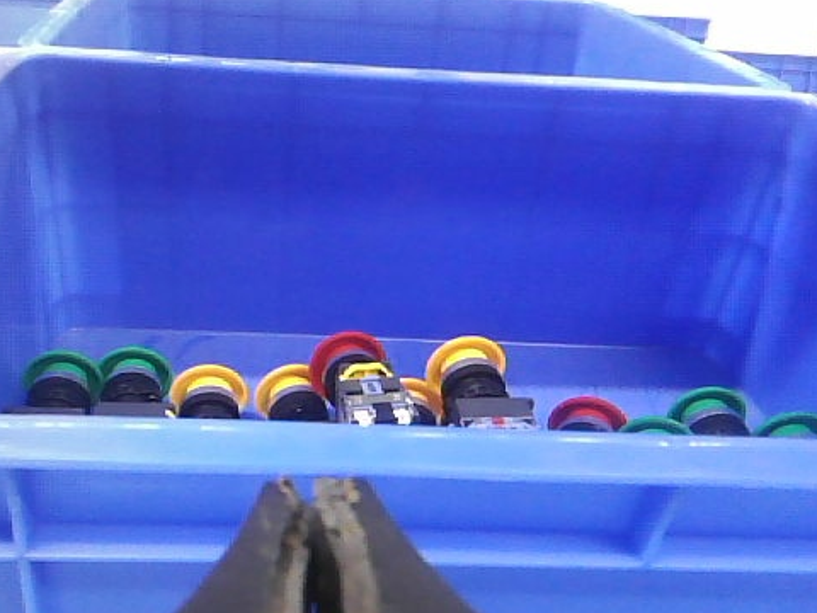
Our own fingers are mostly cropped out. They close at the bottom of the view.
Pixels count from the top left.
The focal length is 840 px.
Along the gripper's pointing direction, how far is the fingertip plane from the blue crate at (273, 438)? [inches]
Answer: Approximately 2.0 inches.
